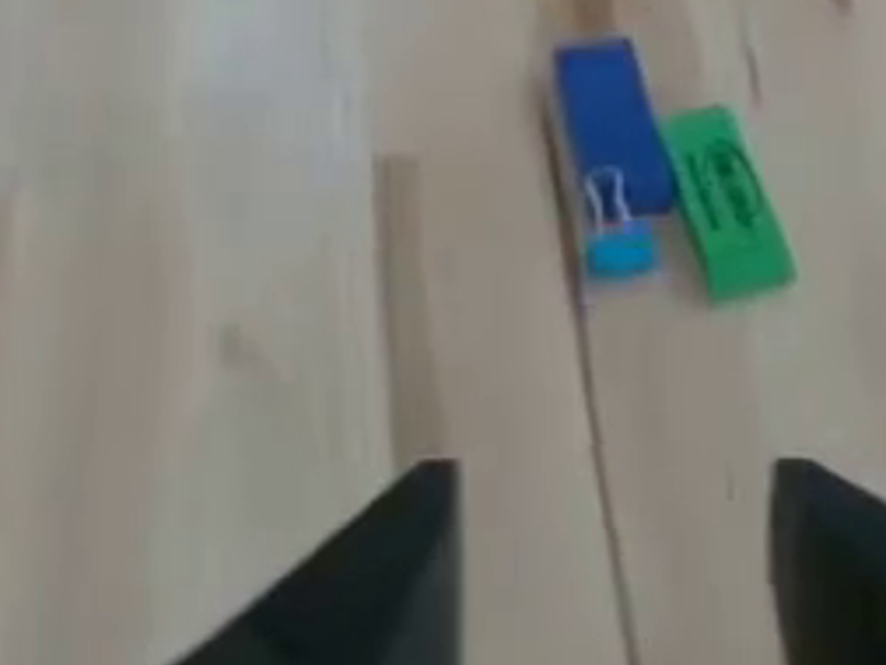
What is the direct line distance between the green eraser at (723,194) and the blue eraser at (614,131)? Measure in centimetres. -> About 3.1 cm
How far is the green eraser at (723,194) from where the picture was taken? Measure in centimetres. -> About 27.2 cm
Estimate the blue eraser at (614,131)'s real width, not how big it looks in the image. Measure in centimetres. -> About 2.3 cm
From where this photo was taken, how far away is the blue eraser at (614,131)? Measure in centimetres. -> About 27.9 cm
